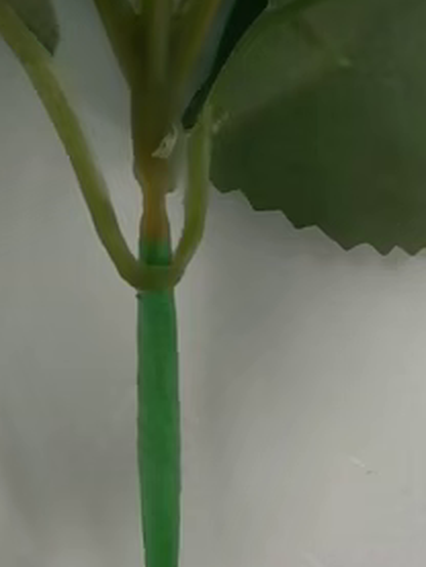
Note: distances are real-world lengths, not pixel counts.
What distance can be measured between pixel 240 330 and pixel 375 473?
0.036m

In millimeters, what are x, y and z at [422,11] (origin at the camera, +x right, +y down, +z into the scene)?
(31, -41, 123)

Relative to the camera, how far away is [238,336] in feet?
0.399

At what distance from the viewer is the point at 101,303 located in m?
0.113

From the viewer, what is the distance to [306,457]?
0.130 m

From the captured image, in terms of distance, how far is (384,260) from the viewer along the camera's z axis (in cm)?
12.9

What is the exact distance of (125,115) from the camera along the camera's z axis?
11.1cm

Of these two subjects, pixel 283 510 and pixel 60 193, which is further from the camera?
pixel 283 510

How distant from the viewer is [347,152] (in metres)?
0.122

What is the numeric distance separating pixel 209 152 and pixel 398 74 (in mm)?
32

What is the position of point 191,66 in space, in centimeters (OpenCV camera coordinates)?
(-0.3, -3.1, 11.4)

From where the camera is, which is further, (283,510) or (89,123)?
(283,510)

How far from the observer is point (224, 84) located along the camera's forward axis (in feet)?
0.380

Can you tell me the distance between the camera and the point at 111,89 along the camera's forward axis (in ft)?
0.362

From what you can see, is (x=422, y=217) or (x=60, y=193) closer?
(x=60, y=193)

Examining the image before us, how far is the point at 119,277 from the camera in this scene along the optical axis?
0.371ft

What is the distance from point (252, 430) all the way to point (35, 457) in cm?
3.4

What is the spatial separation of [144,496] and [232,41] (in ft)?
0.224

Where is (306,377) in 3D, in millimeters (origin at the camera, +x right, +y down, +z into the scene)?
(14, 15, 127)

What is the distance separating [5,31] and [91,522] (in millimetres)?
71

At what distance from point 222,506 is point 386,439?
0.099 feet
